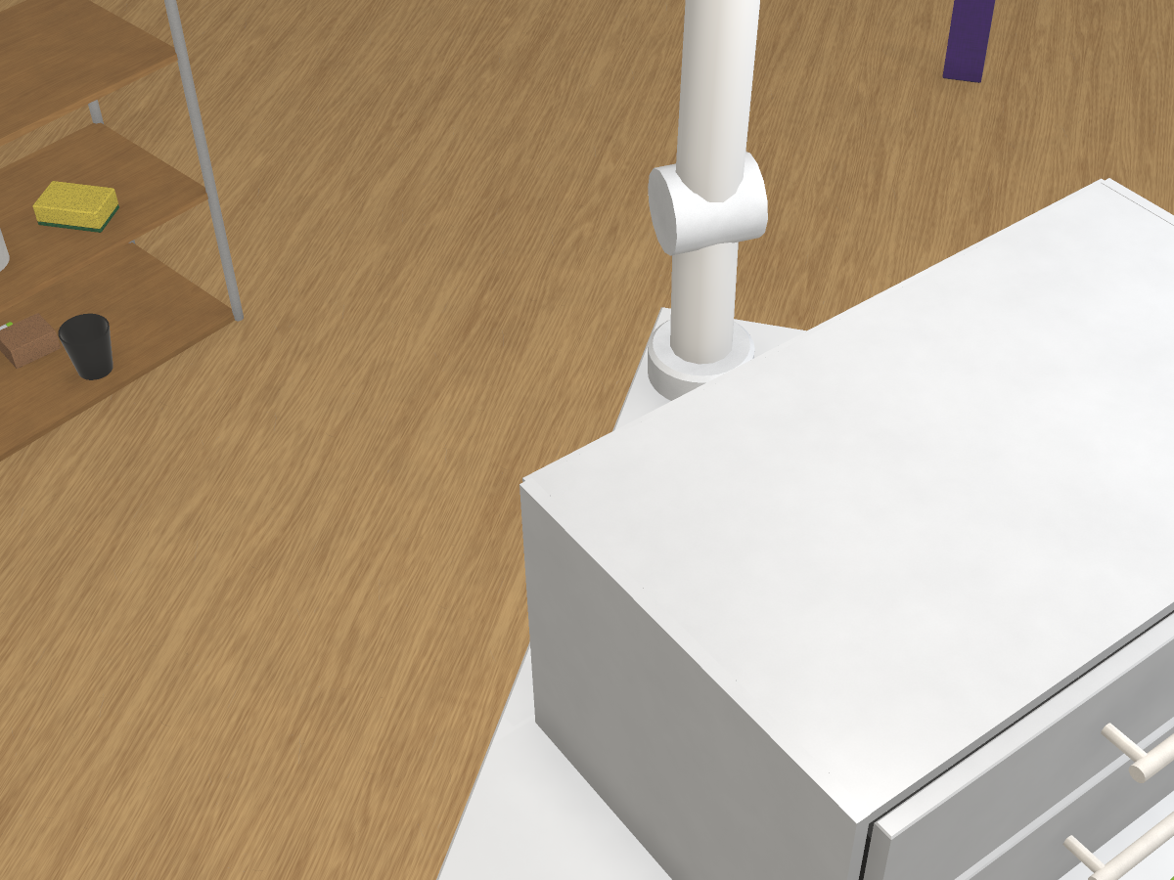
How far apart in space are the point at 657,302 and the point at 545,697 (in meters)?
1.636

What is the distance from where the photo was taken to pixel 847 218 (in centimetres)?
280.7

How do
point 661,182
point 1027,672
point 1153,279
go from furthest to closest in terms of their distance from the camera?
point 661,182 → point 1153,279 → point 1027,672

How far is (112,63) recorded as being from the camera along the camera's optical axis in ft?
7.483

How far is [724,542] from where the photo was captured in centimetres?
91.0

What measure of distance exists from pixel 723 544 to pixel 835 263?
1.873 metres

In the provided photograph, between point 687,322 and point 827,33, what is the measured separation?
7.013ft

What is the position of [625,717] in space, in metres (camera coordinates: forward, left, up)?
(0.964, -0.023, -0.166)

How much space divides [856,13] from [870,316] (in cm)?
243.3

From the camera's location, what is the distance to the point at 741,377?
101.1 centimetres

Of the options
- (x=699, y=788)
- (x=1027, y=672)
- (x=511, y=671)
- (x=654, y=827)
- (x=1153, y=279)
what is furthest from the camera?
(x=511, y=671)

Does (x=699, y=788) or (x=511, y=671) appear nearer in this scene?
(x=699, y=788)

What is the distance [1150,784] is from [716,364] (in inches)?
19.13

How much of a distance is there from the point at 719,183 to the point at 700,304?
0.384ft

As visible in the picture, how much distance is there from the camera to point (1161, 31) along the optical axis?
3.245 metres

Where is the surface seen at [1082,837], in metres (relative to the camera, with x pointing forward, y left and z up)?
(0.979, -0.301, -0.241)

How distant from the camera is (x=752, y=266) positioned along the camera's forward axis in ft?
8.905

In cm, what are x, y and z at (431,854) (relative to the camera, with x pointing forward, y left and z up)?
(190.9, 18.4, -49.0)

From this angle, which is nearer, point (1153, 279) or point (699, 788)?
point (699, 788)

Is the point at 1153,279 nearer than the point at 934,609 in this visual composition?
No

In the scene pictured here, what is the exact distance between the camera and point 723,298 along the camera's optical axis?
4.196ft

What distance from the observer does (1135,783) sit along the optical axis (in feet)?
3.223

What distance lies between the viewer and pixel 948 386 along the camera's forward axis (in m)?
1.001
